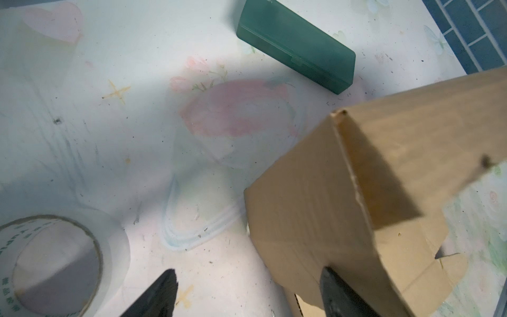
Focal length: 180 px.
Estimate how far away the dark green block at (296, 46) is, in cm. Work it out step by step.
Real size ≈ 7.4 cm
Opposite edges: (286, 65), (309, 23)
Apparent size = √((309 - 286)² + (65 - 23)²) = 48 px
Depth = focal length × real size / apparent size = 180 × 7.4 / 48 = 27.8 cm
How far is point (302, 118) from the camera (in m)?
0.28
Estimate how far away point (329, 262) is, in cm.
9.2
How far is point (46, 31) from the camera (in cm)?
19.5
